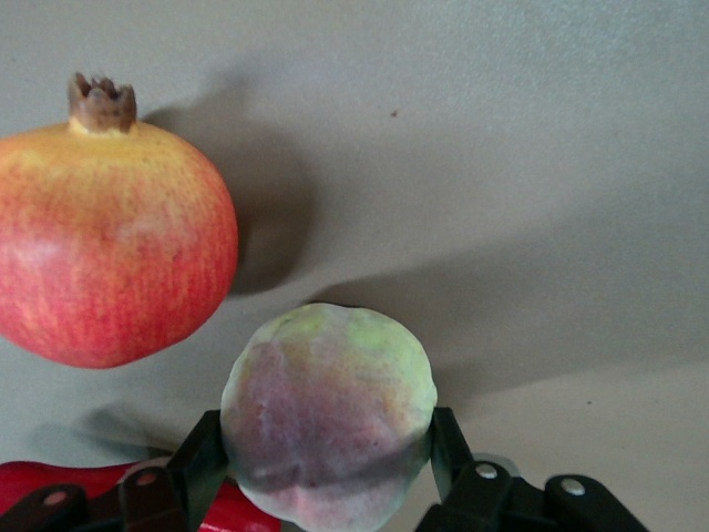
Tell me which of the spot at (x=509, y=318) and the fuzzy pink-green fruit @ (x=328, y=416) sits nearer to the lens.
fuzzy pink-green fruit @ (x=328, y=416)
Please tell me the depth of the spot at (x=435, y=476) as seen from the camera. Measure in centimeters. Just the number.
14.1
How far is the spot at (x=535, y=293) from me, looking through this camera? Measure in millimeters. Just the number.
162
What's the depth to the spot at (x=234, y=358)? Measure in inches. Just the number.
7.4
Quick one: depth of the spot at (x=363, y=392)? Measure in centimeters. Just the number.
13.1
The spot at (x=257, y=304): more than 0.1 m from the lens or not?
yes
